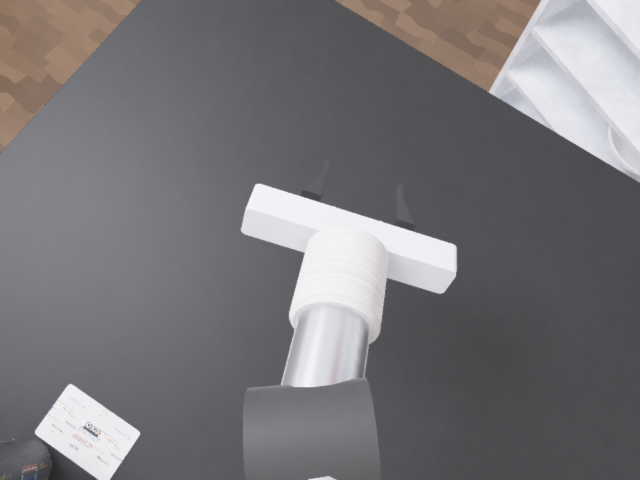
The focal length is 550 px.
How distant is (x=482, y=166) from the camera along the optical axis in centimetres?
59.6

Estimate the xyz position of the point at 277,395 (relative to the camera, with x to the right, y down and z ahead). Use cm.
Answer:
(-2.1, 7.6, 27.1)

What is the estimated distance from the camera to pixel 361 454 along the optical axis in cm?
25.2

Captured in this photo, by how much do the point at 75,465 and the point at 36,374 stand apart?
95 mm

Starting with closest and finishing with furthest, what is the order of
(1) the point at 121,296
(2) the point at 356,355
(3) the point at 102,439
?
(2) the point at 356,355
(3) the point at 102,439
(1) the point at 121,296

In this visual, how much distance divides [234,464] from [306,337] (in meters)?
0.278

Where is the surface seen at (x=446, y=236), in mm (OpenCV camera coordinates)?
(132, -4, 575)

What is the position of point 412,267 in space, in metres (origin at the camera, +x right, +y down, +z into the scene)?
(0.062, 0.018, 0.367)

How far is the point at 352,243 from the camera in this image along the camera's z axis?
0.337 meters

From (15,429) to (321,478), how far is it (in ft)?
1.325

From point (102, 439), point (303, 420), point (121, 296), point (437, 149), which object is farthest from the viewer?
point (437, 149)

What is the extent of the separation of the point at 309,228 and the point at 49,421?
352 mm

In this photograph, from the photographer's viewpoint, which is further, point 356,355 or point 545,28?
point 545,28

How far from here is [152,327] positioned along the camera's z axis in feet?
1.804

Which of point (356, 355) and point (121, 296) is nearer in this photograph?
point (356, 355)

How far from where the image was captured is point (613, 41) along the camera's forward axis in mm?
948

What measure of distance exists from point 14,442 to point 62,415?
49 mm

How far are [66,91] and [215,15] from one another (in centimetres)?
19.0

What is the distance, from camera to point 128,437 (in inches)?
20.56

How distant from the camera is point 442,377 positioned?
53.8cm

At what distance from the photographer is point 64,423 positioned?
0.525m

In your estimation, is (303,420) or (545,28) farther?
(545,28)

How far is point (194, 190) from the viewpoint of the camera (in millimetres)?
587
